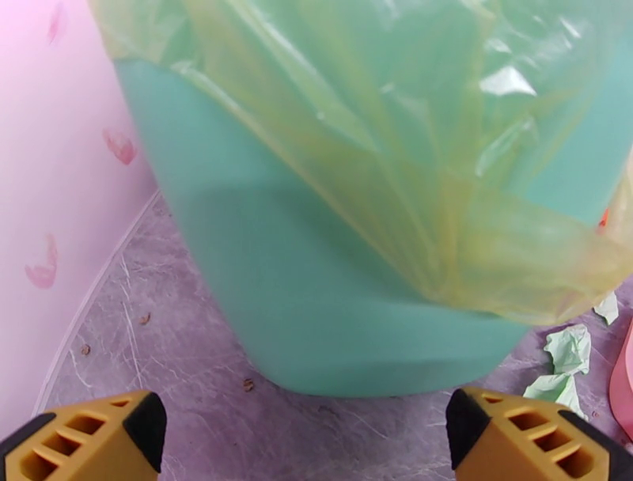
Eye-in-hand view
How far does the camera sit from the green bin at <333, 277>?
9 centimetres
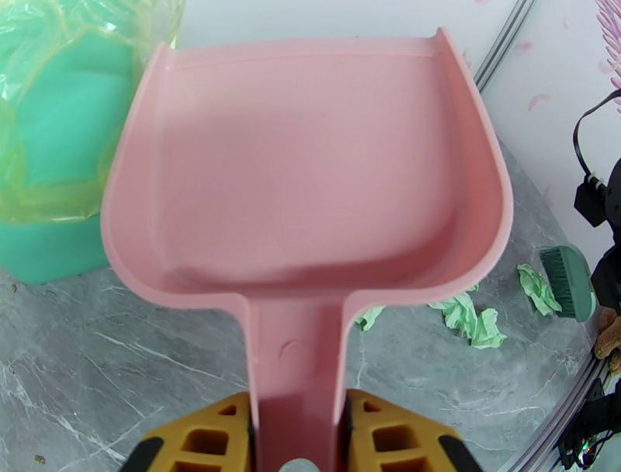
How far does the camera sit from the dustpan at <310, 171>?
12 centimetres
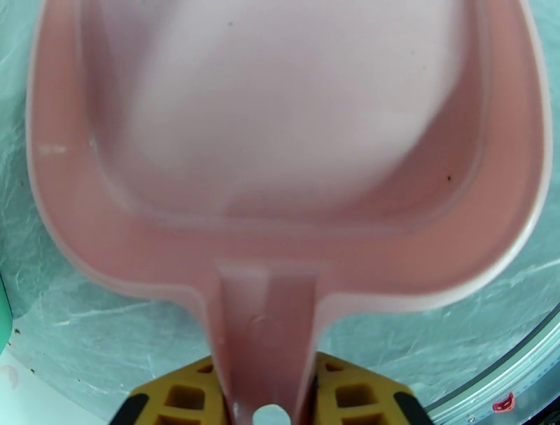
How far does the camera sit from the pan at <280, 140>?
8 centimetres
